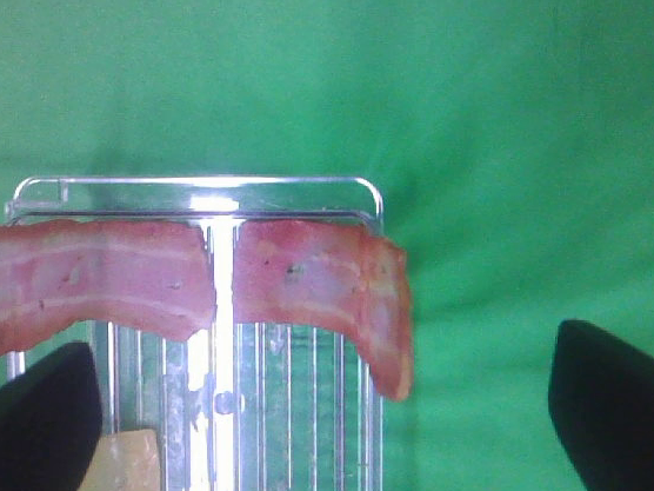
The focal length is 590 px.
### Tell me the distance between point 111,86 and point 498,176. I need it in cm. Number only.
16.7

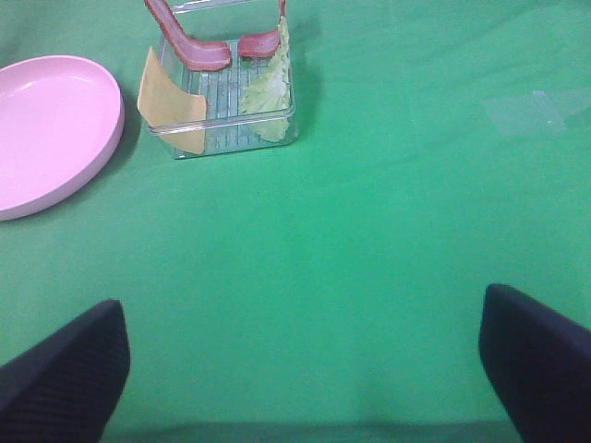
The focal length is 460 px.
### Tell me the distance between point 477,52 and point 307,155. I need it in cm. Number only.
21.1

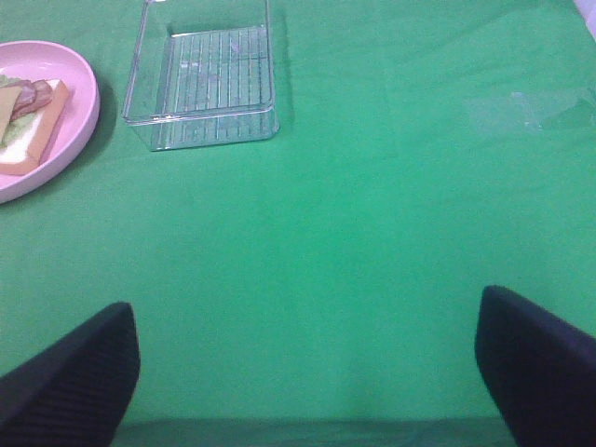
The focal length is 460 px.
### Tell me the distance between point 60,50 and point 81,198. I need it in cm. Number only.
17.8

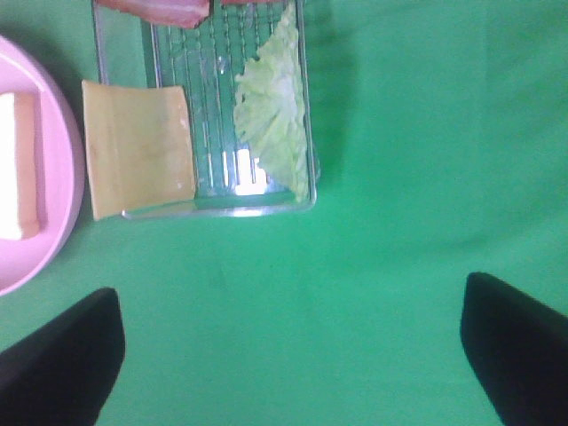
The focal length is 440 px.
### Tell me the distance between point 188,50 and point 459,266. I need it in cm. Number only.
24.1

